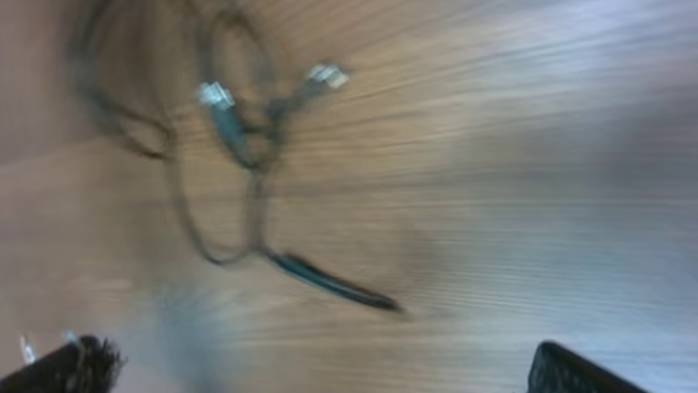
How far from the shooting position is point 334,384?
333mm

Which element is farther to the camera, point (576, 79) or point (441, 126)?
point (441, 126)

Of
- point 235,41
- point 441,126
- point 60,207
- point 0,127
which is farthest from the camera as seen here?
point 0,127

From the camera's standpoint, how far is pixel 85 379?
8.3 cm

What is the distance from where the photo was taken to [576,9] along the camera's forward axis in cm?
19.4

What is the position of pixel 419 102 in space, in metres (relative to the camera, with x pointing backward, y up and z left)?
(-0.241, 0.052, -0.039)

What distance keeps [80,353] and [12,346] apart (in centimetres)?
92.3

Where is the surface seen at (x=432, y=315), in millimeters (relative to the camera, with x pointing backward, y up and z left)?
(-270, -75, -53)

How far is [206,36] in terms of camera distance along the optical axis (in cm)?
31.3

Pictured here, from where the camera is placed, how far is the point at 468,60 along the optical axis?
22.3cm

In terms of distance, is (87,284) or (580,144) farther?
(87,284)

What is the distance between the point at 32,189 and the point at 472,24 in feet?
1.946

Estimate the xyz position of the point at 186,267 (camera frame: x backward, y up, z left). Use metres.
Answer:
(-0.399, -0.069, 0.157)

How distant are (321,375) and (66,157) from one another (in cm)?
38.3

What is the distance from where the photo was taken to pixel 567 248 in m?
0.220

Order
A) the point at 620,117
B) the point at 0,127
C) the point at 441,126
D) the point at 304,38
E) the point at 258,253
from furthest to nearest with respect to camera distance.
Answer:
the point at 0,127 > the point at 258,253 > the point at 304,38 > the point at 441,126 > the point at 620,117

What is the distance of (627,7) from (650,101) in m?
0.041

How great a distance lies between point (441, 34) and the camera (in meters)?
0.226

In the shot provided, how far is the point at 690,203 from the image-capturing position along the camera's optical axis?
0.624 ft

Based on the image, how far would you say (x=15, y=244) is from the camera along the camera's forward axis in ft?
2.070

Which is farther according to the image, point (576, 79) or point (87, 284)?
point (87, 284)

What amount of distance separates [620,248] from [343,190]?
0.155 meters

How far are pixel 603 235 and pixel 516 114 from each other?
7.2 cm
